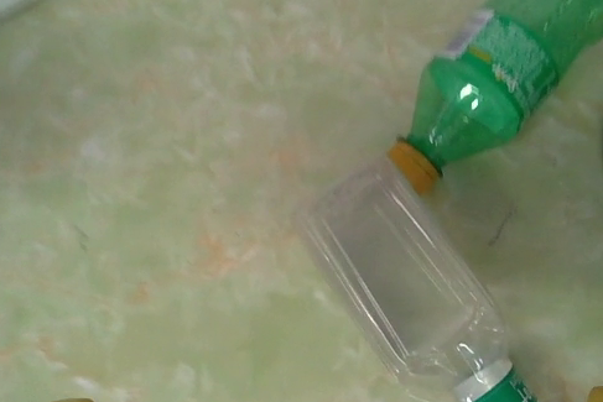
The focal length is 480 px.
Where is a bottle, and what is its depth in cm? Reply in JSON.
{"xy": [557, 4], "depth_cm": 23.6}
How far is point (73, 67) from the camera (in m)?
0.337
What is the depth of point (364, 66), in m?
0.308
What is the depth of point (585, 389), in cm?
24.0
